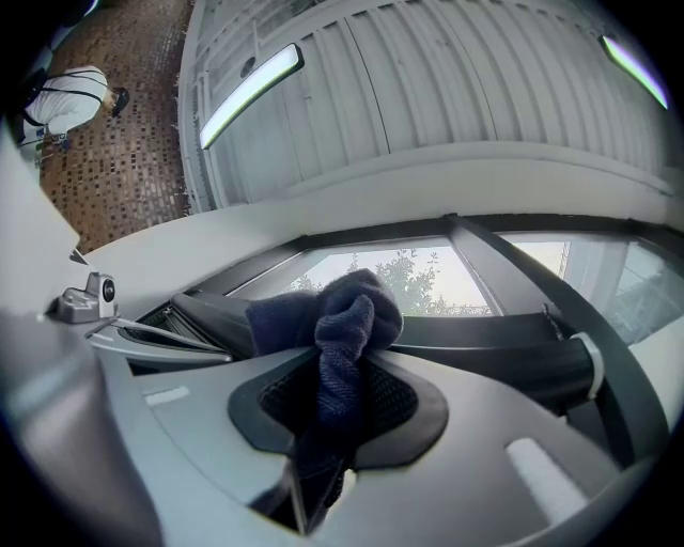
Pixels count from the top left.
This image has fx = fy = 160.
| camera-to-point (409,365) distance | 7.0 cm |
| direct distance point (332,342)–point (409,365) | 4.3 cm |
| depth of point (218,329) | 20.5 cm |
